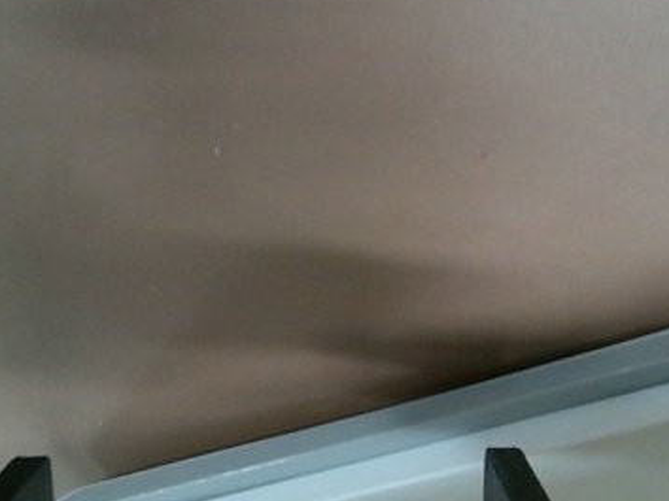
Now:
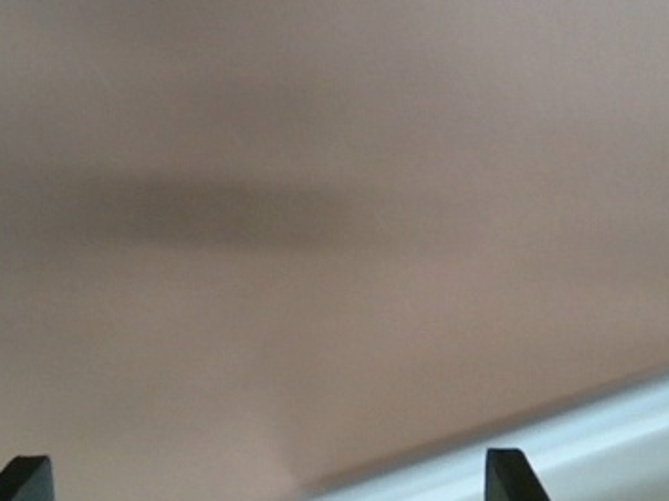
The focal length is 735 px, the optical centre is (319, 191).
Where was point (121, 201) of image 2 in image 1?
out of view
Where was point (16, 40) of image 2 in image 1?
out of view
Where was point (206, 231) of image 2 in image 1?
out of view
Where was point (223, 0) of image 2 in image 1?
out of view
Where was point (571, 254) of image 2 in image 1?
[542, 76]
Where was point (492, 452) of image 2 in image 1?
on the gripper
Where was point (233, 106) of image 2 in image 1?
out of view
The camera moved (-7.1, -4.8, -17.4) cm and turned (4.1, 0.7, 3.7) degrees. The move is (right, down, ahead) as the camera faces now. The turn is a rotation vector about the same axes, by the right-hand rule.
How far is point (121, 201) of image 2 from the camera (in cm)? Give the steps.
Match in image 1: out of view, so can't triangulate
Estimated depth ≈ 35.1 cm
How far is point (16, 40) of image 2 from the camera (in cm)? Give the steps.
Match in image 1: out of view, so can't triangulate
Estimated depth ≈ 32.2 cm
